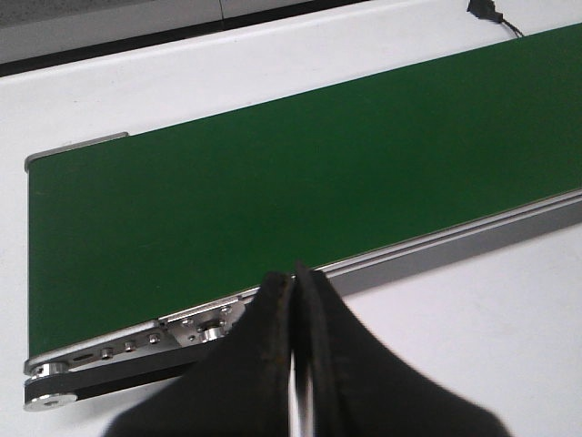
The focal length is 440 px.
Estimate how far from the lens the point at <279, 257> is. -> 292 mm
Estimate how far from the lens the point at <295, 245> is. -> 296 mm
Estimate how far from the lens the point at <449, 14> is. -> 522 mm
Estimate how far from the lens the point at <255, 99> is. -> 460 mm
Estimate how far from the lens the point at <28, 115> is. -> 454 mm
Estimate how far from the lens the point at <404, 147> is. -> 335 mm
